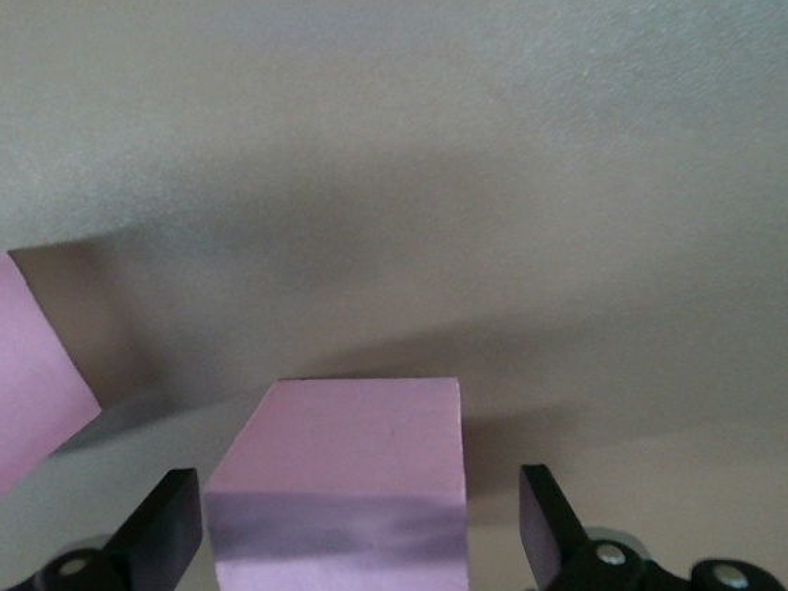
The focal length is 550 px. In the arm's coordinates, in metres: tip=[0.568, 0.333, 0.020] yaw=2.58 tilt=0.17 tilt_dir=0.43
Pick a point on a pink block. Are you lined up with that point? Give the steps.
Pink block: at (345, 477)
Where the gripper would land: (361, 473)
Error right in the picture ≈ 0.002 m
Error up in the picture ≈ 0.023 m
Picture right, in the arm's axes = (cos(yaw), sin(yaw)) = (cos(2.58), sin(2.58)) = (-0.846, 0.533)
Picture up, in the arm's axes = (-sin(yaw), cos(yaw)) = (-0.533, -0.846)
Move = error right × picture right + error up × picture up = 0.002 × (-0.846, 0.533) + 0.023 × (-0.533, -0.846) = (-0.014, -0.018) m
Target = tip + move = (0.568, 0.333) + (-0.014, -0.018) = (0.554, 0.315) m
Length of the move = √((-0.014)² + (-0.018)²) = 0.023 m
Lined up (within 0.02 m)? 0.023 ≥ 0.02, so no
